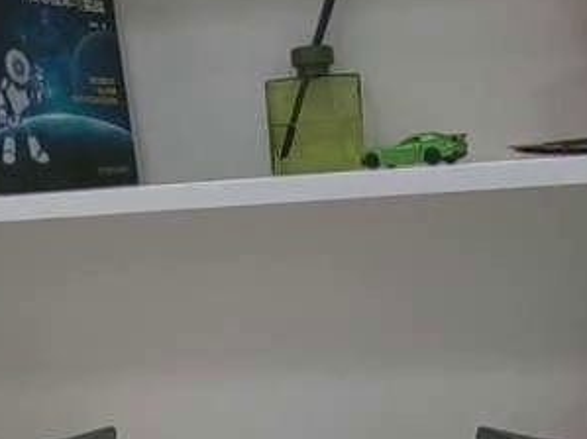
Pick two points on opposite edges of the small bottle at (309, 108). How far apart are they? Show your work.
Actual span ≈ 8.6 cm
Opposite edges: (268, 111), (360, 106)
Span in the image = √((360 − 268)² + (111 − 106)²) = 92 px
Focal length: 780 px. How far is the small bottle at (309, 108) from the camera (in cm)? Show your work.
Distance from the camera = focal length × actual span / span in the image = 780 × 8.6 / 92 = 72.9 cm
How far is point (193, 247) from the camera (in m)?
0.794
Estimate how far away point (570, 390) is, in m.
0.760
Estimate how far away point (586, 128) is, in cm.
72.6
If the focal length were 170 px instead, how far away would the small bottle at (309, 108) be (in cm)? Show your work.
Distance from the camera = focal length × actual span / span in the image = 170 × 8.6 / 92 = 15.9 cm
